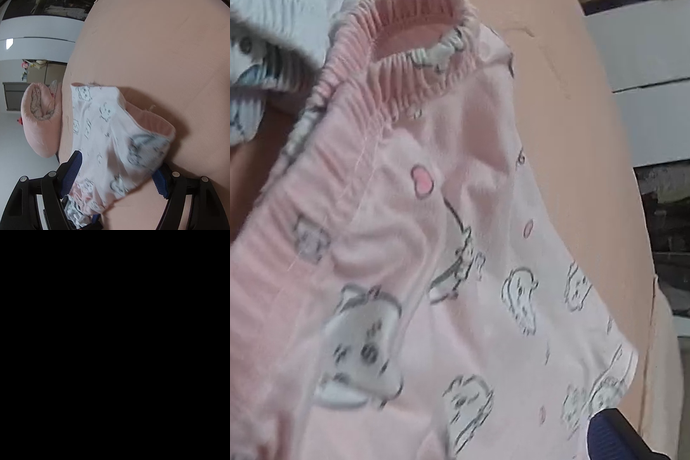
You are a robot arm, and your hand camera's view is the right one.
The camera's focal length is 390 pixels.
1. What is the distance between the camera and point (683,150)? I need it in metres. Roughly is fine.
Roughly 1.68 m.
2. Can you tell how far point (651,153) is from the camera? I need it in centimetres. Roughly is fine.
Roughly 176 cm.
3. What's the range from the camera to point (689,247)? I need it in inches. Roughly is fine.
Roughly 75 in.
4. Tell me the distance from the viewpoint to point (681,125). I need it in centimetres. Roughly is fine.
Roughly 162 cm.
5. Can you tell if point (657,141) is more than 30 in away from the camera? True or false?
True.
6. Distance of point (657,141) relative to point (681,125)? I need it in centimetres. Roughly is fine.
Roughly 15 cm.
